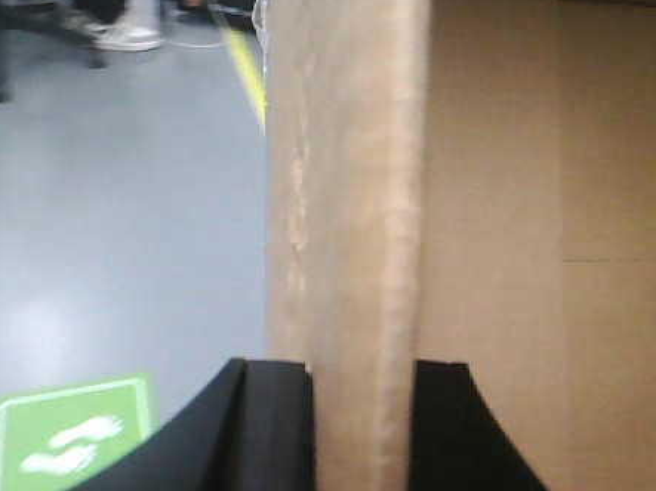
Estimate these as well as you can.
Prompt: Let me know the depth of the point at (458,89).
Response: around 0.349 m

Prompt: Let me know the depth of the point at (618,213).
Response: around 0.338 m

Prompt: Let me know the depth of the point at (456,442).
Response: around 0.089 m

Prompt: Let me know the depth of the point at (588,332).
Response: around 0.340 m

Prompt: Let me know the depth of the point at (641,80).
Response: around 0.366 m

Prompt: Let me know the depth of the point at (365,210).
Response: around 0.086 m

